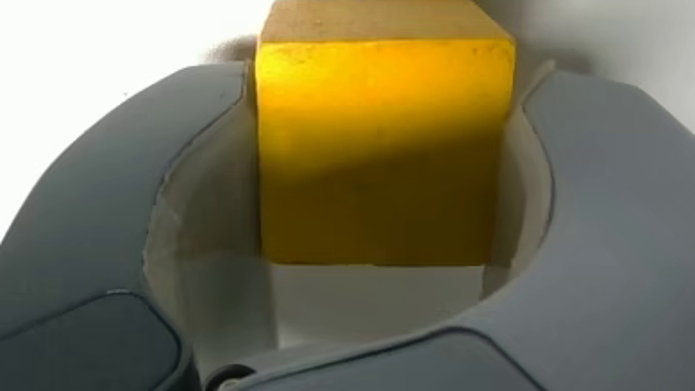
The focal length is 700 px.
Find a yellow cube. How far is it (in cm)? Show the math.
Position in the image: (383, 90)
Endpoints: (259, 130), (501, 130)
Apparent size = 501 - 259 = 242 px
Real size ≈ 3.6 cm
Distance from the camera = focal length * real size / apparent size = 700 * 3.6 / 242 = 10.4 cm
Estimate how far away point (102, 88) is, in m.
0.16
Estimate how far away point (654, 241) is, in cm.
7.2
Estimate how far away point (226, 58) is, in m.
0.15
